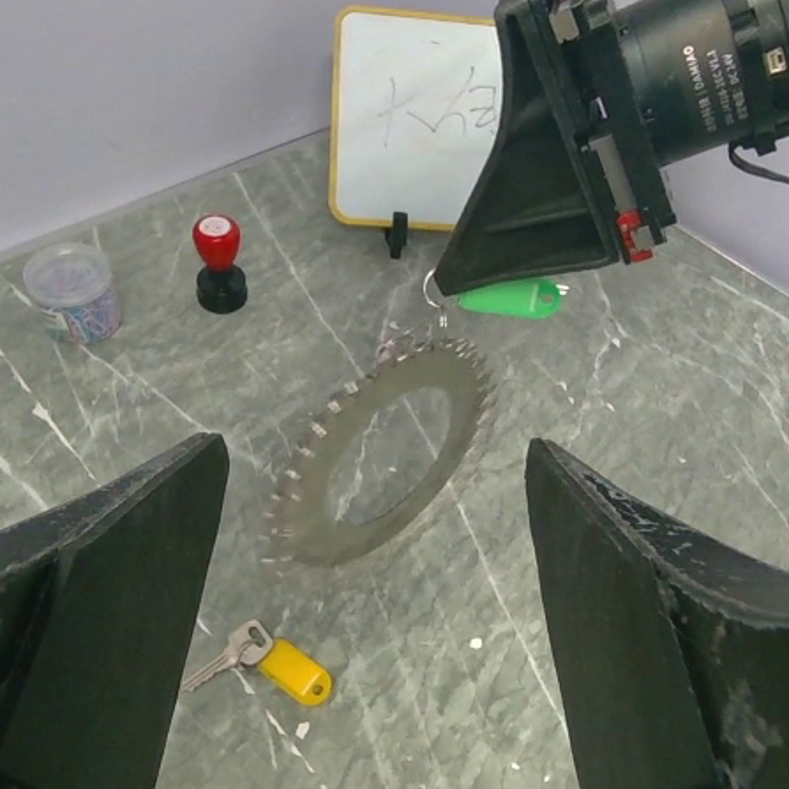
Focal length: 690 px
The lateral move that lines the hand up with the green key at pixel (523, 299) is 50 mm right.
The image puts the yellow-orange key at pixel (288, 666) at a depth of 391 mm.
Relative to the gripper, the yellow-orange key at pixel (288, 666) is on the left.
The green key at pixel (523, 299) is at a depth of 307 mm.
